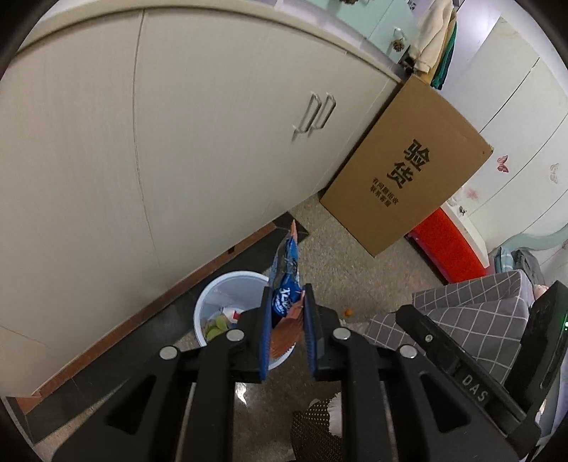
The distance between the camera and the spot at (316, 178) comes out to 90.6 centimetres.
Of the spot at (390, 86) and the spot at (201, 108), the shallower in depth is the spot at (201, 108).
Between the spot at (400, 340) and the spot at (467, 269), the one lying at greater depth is the spot at (467, 269).
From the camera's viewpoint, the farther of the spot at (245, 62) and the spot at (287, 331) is the spot at (245, 62).
